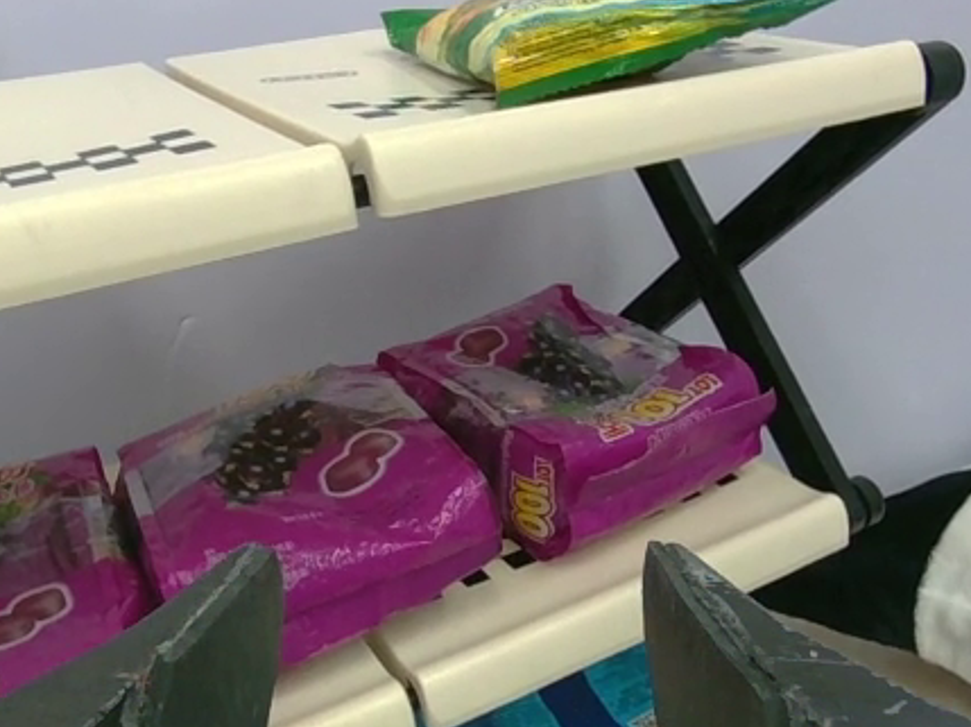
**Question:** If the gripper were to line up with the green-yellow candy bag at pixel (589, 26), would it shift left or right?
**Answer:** right

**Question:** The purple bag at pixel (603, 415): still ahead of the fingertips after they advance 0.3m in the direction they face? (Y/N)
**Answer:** N

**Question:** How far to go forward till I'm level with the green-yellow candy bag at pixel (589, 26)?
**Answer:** 0.220m

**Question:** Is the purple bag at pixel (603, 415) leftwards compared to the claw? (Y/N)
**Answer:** N

